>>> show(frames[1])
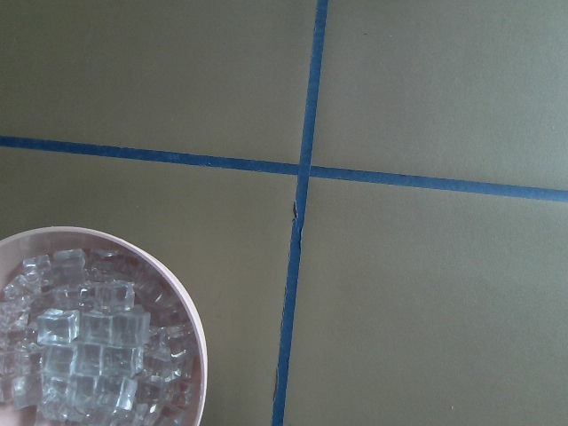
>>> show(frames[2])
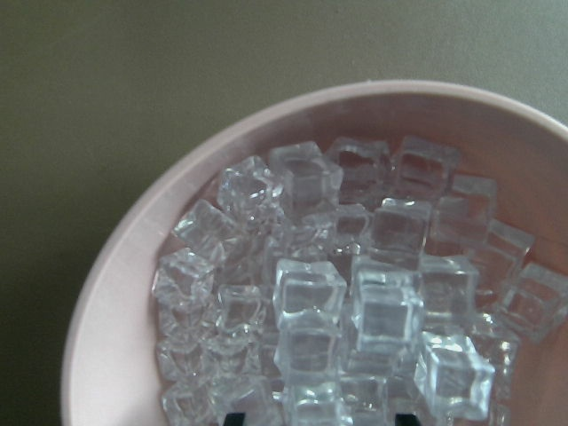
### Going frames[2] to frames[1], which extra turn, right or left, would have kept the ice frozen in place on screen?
left

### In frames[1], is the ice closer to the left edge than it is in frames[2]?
yes

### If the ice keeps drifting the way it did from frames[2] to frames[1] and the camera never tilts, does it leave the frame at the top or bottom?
bottom

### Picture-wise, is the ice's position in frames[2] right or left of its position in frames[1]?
right

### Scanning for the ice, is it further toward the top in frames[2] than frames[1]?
yes

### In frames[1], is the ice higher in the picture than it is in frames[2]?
no

